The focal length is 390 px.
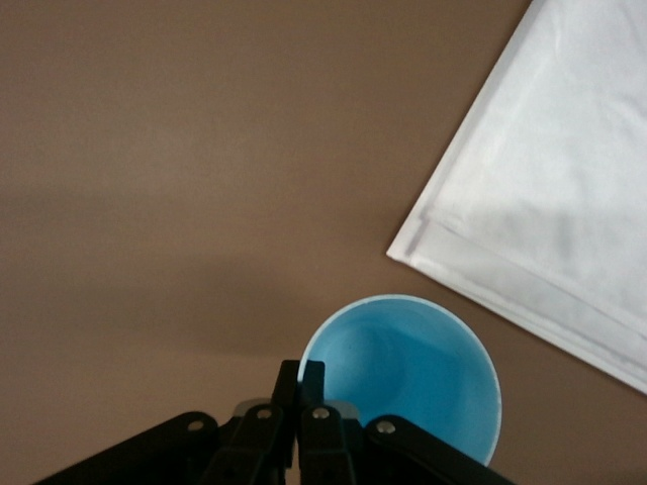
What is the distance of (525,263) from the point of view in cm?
30.7

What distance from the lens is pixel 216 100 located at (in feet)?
0.97

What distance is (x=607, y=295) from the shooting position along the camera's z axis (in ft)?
1.01

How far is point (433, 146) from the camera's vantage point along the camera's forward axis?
299mm

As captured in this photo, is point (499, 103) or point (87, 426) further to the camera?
point (87, 426)

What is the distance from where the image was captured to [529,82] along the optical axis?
0.949 feet

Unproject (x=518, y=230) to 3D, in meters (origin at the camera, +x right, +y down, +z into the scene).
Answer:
(0.149, -0.012, 0.304)

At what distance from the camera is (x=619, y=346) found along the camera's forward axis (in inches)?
12.36

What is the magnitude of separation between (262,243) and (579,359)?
27.7 cm

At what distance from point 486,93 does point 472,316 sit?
0.570 feet

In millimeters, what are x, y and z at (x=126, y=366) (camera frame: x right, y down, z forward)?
(-168, 100, 327)

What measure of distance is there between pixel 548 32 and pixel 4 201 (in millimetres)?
437

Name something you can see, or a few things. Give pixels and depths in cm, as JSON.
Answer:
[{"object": "cup", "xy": [409, 369], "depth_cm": 21.7}]

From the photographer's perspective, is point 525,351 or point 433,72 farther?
point 525,351

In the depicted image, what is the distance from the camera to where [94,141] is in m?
0.30

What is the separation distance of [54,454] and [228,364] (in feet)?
0.58

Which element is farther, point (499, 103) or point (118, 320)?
point (118, 320)

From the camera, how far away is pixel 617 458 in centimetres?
33.2
